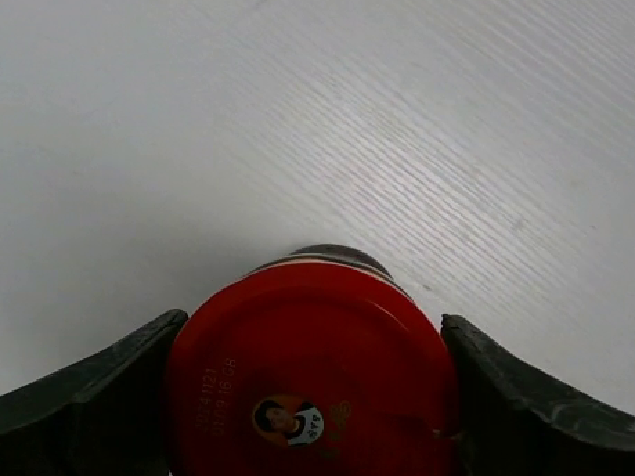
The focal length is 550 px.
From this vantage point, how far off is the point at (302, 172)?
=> 24.8 centimetres.
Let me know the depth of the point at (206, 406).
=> 11.5 centimetres.
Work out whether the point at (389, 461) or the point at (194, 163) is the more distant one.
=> The point at (194, 163).
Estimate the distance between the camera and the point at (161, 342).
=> 12.5 centimetres.
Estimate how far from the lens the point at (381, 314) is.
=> 11.3 centimetres.
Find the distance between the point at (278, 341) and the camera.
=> 11.4 centimetres.
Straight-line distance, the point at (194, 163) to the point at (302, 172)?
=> 4.8 centimetres.
